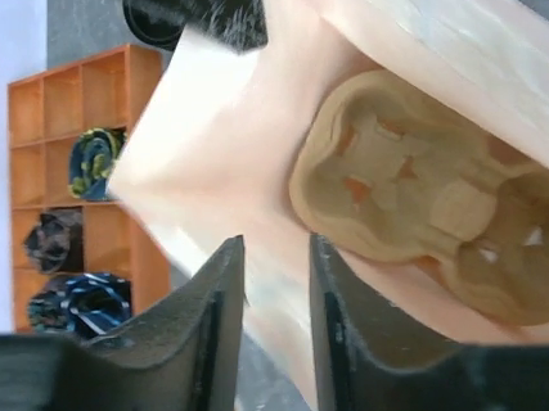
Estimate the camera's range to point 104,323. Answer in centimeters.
~55.3 centimeters.
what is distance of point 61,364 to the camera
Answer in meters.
~0.035 meters.
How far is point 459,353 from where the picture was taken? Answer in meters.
~0.035 meters.
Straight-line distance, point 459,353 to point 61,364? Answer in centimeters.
~2.7 centimeters.
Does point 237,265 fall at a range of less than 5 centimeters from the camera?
No.
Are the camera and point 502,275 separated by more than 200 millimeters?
Yes.
